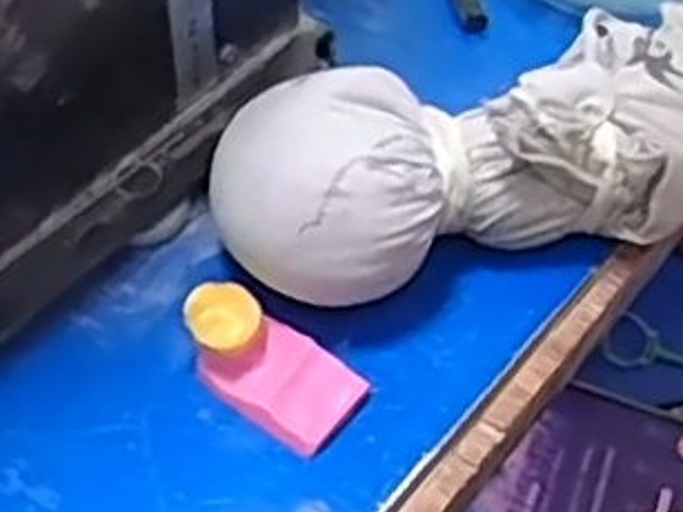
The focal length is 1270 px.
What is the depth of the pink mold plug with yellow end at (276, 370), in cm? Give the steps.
Opposite edges: (183, 304), (343, 426)
Actual size ≈ 4.9 cm
Size in pixels = √((343 − 183)² + (426 − 304)²) = 201 px
Distance = focal length × actual size / size in pixels = 1270 × 4.9 / 201 = 31.0 cm
